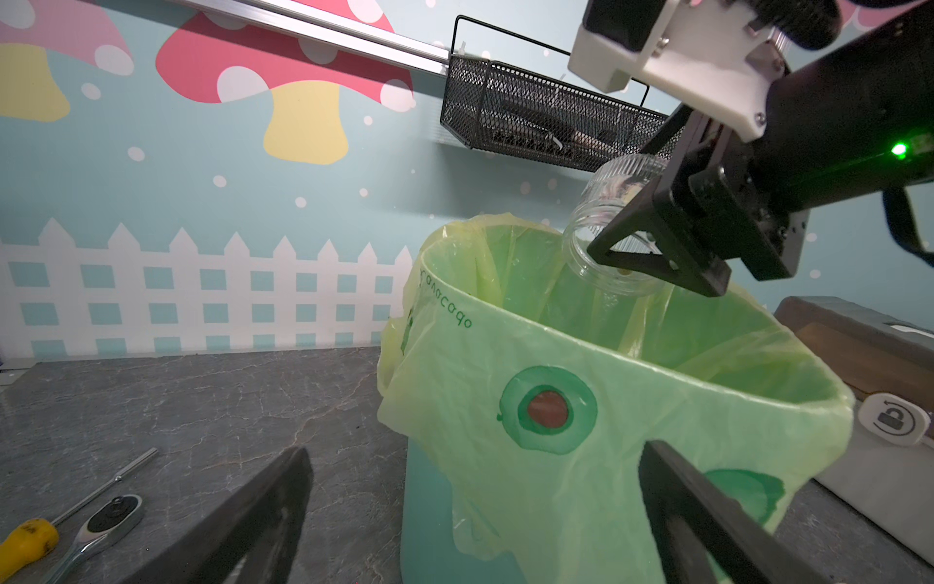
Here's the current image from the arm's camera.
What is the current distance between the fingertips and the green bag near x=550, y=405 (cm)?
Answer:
5.3 centimeters.
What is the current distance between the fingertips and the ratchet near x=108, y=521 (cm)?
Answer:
34.6 centimeters.
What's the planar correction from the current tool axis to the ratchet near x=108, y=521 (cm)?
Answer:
28.2 centimeters left; 18.1 centimeters down.
